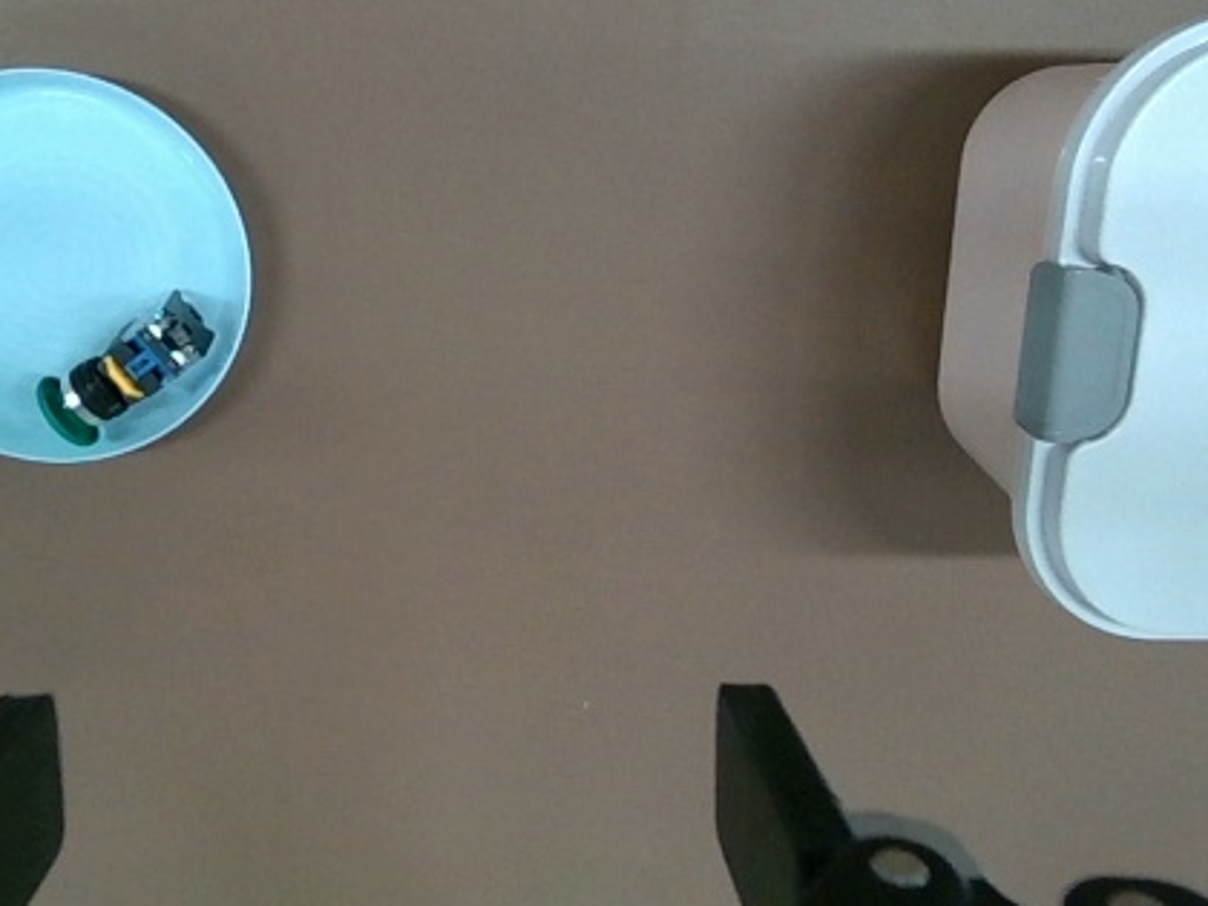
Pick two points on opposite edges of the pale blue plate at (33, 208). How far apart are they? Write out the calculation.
True size: about 18.3 cm
Edge pixels: (47, 70), (47, 461)
Size in pixels = 461 - 70 = 391 px
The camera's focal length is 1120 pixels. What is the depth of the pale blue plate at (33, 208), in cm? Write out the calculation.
Depth = focal length * true size / size in pixels = 1120 * 18.3 / 391 = 52.4 cm
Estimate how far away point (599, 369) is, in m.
0.549
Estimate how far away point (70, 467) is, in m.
0.550
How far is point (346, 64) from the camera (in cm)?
51.2
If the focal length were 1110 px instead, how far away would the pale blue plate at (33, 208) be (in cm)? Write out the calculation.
Depth = focal length * true size / size in pixels = 1110 * 18.3 / 391 = 52.0 cm
